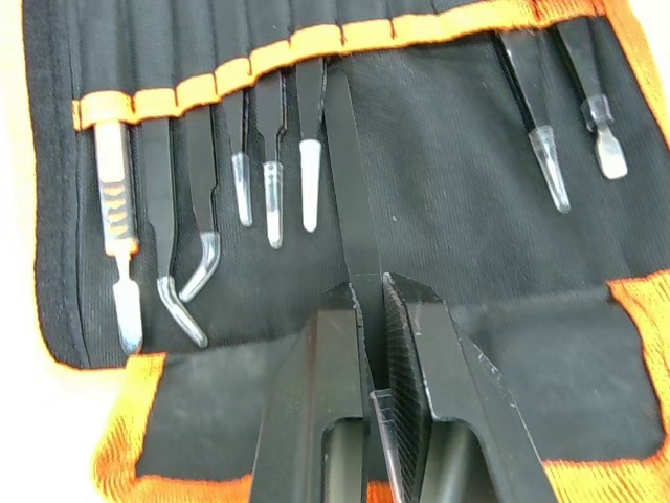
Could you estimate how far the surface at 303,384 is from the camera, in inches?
2.5 in from the camera.
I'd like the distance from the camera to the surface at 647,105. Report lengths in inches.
Close to 4.5 in.
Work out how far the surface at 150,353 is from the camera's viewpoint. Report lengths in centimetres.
Roughly 12.3 cm from the viewpoint.
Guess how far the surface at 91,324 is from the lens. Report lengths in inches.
Depth: 4.8 in.
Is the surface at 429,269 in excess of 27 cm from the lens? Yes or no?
no
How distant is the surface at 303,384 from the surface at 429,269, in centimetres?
It's about 6.2 cm.
